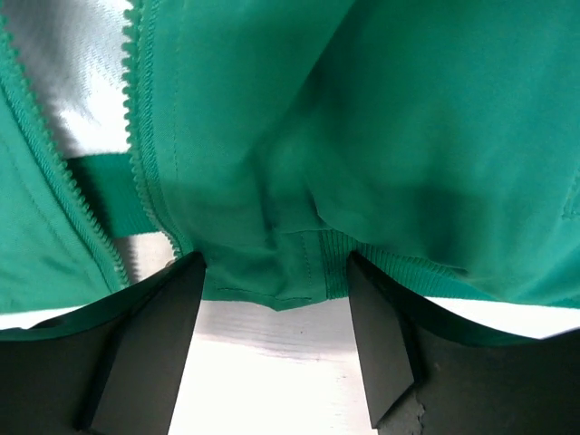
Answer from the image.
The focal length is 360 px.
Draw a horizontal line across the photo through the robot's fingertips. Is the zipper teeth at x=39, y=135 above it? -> yes
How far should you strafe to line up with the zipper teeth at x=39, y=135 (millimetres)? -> left 67
